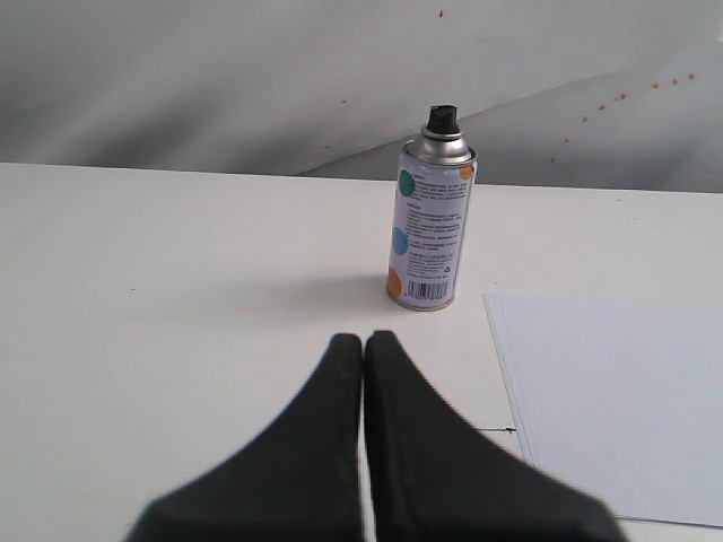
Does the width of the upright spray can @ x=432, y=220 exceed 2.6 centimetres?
Yep

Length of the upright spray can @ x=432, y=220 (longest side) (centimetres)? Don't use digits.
Sixteen centimetres

